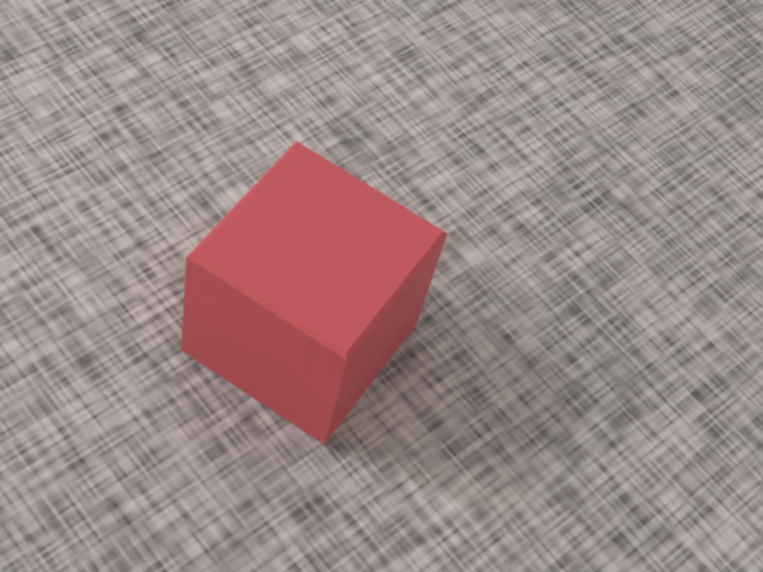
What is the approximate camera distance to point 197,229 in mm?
469

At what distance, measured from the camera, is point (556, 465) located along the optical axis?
0.439 meters

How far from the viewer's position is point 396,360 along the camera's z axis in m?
0.452

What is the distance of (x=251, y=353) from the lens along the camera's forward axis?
413 mm

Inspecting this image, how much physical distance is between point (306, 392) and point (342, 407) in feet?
0.052

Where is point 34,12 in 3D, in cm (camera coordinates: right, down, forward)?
(-13.6, -10.7, 51.3)

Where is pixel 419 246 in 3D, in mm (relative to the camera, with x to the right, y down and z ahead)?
(12, -12, 408)

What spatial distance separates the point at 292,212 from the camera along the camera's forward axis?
40.7 centimetres

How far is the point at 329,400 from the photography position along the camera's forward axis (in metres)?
0.406

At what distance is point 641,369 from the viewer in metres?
0.466

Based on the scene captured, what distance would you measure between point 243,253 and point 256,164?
10.0 cm

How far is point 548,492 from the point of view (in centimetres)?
43.3

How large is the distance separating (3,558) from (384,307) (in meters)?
0.137

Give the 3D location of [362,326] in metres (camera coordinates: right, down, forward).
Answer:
(-0.006, 0.012, 0.388)

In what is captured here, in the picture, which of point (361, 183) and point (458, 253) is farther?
point (458, 253)

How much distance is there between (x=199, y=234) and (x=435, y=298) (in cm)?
8.7

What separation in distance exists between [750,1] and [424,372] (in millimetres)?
253

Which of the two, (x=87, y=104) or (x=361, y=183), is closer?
(x=361, y=183)

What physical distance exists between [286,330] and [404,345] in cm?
7.5

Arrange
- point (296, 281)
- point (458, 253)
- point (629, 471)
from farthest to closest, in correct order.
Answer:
point (458, 253), point (629, 471), point (296, 281)

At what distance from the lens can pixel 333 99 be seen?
20.18 inches

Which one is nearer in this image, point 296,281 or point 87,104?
point 296,281

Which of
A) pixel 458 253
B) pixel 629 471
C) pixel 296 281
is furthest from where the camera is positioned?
pixel 458 253
